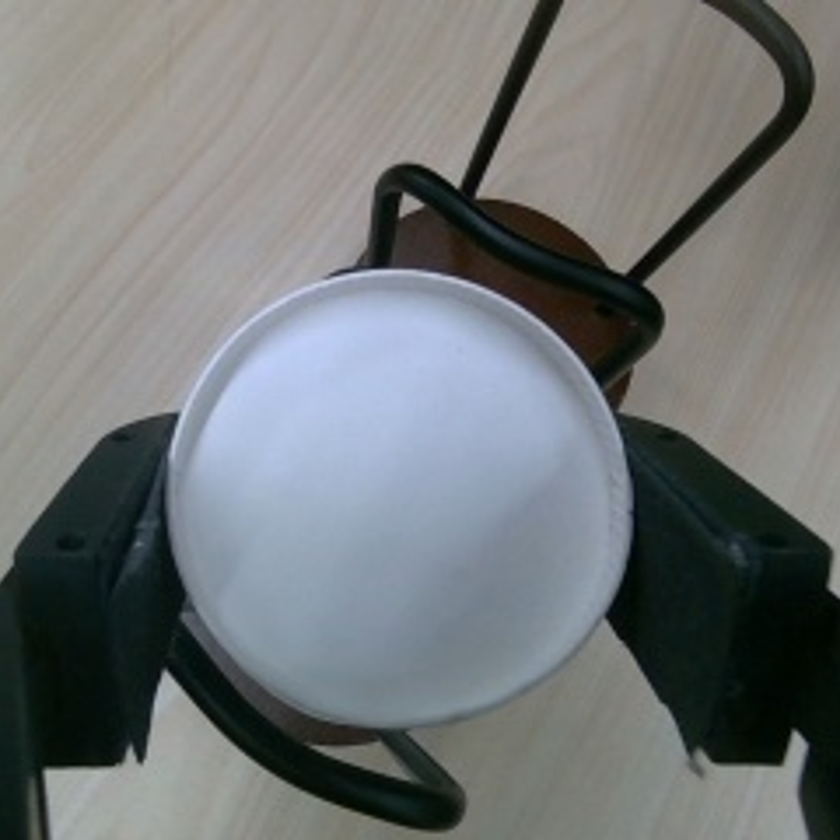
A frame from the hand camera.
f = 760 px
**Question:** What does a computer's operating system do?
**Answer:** It manages the computer's hardware and lets other programs run on it.

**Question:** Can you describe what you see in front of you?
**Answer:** My two dark gripper fingers are on either side of a round white object that looks like the bottom of an upside-down paper cup. Behind it is a black bent-metal rack with a brown round base. Everything is above a pale surface with a wood-grain pattern.

**Question:** Could a parallel gripper set to 3 in close around the top cup seen at (397, 435)? Yes or no?
**Answer:** yes

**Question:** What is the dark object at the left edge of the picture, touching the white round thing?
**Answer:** One of my gripper's fingers

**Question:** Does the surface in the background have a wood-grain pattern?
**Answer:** Yes, the pale surface shows a wood-grain pattern.

